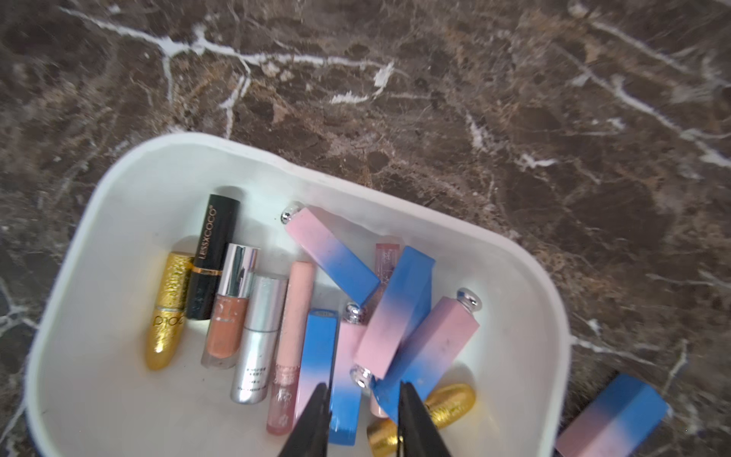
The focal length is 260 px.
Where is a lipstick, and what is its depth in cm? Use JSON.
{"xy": [219, 219], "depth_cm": 17.2}
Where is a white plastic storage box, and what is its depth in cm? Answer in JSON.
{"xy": [110, 408], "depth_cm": 14.3}
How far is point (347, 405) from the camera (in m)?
0.161
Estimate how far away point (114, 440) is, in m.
0.133
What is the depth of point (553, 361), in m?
0.122
